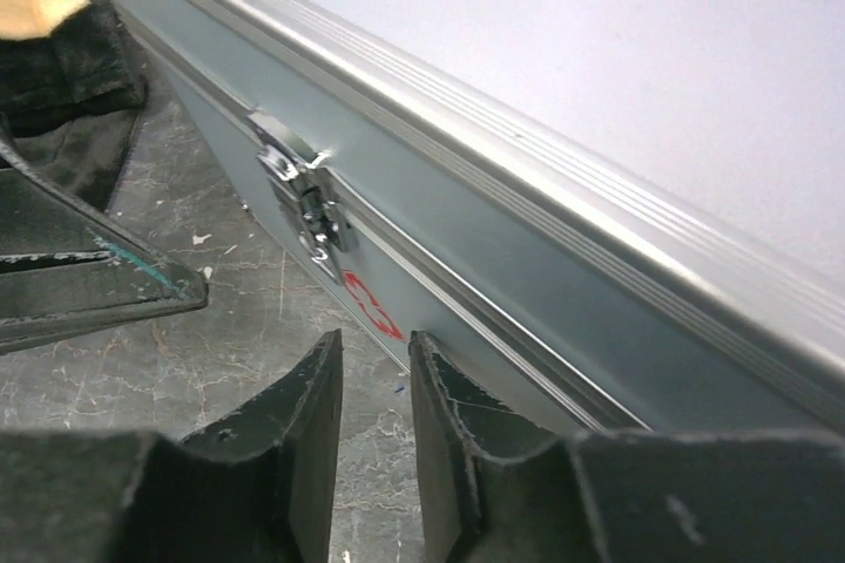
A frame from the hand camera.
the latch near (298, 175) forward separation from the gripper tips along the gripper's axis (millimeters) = 13
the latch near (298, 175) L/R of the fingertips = left
